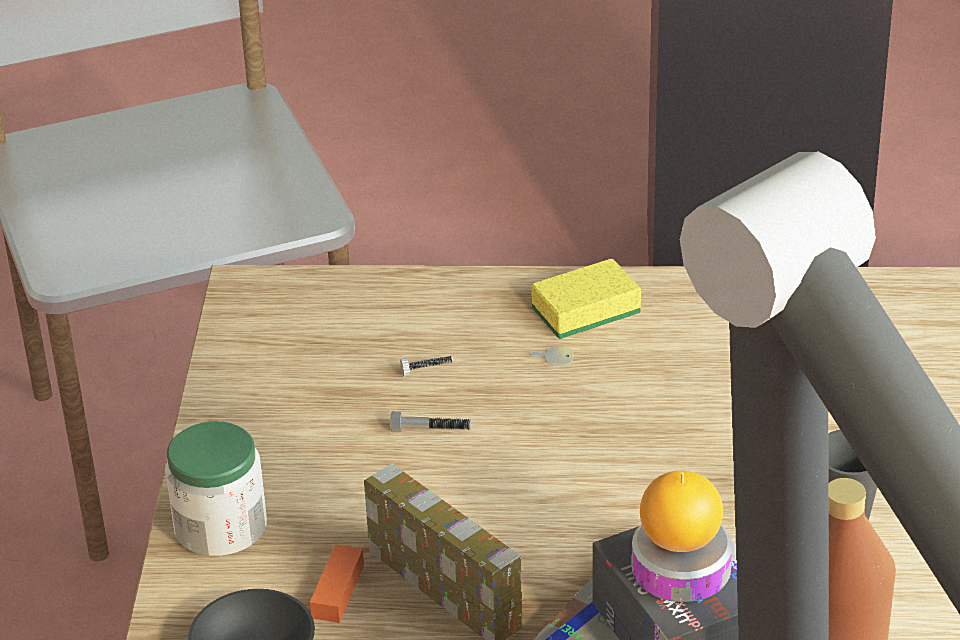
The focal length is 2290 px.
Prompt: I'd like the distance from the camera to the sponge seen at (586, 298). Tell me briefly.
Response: Depth: 2.41 metres.

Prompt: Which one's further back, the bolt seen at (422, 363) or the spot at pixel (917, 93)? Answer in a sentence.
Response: The spot at pixel (917, 93) is the more distant one.

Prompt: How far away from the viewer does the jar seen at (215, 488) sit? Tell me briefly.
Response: Close to 2.10 metres.

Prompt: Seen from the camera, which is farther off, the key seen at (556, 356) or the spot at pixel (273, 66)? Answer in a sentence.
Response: The spot at pixel (273, 66) lies farther out.

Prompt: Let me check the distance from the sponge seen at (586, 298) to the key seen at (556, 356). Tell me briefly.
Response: Roughly 0.07 metres in a straight line.

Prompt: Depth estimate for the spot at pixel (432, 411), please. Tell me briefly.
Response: About 2.32 metres from the camera.

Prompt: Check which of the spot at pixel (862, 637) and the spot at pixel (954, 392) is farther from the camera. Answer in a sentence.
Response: I think the spot at pixel (954, 392).

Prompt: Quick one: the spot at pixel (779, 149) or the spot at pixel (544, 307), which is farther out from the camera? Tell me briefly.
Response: The spot at pixel (779, 149), by depth.

